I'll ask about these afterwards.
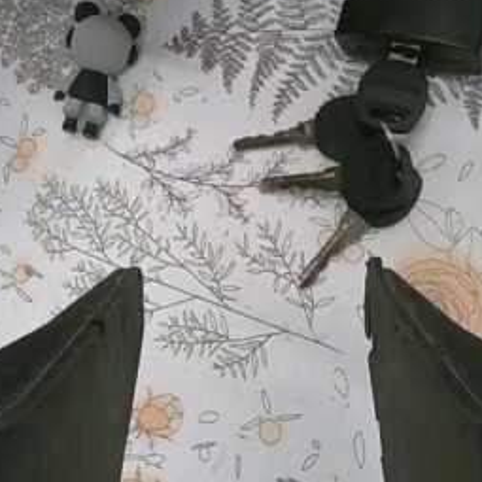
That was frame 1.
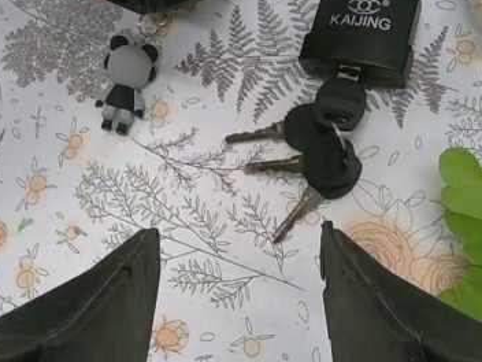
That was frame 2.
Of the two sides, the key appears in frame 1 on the right.
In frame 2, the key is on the right.
